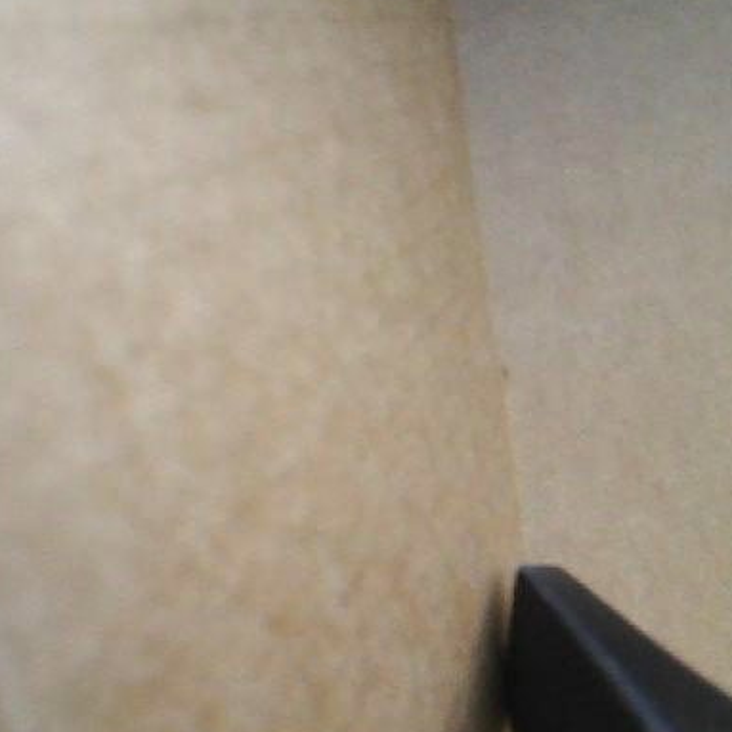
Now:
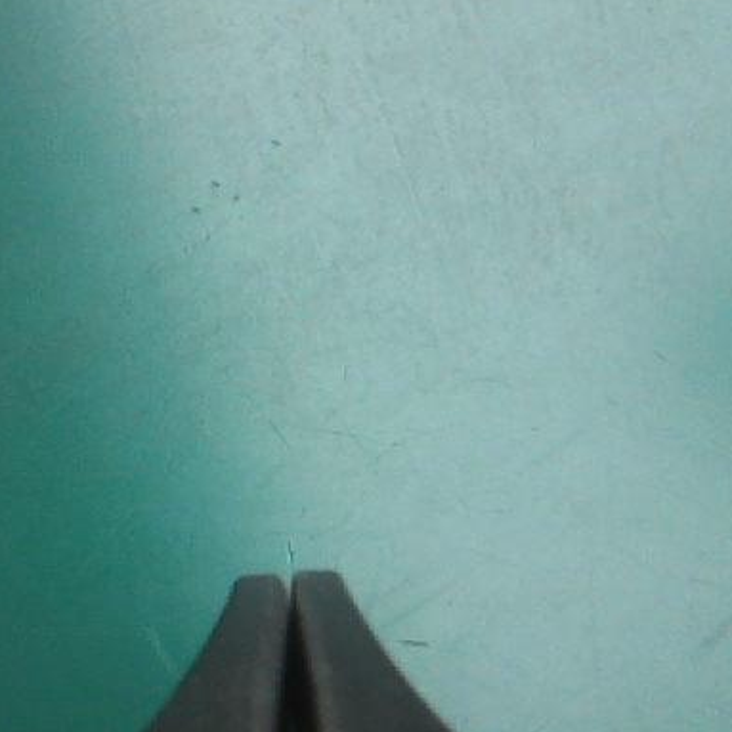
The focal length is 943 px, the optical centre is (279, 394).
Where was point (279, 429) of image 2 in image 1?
out of view
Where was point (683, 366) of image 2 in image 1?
out of view
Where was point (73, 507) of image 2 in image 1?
out of view
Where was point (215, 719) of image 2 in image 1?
on the gripper
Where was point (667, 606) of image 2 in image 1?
out of view
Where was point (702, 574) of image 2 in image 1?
out of view
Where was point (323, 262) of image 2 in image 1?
out of view
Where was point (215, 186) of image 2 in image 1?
out of view
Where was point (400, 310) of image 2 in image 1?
out of view
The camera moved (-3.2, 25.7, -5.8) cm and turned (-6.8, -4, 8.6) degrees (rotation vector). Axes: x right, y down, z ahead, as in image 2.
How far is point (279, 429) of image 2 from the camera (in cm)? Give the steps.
Match in image 1: out of view, so can't triangulate
Depth by eye ≈ 34.3 cm
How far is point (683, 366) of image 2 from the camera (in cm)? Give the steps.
Match in image 1: out of view, so can't triangulate
Depth by eye ≈ 34.3 cm
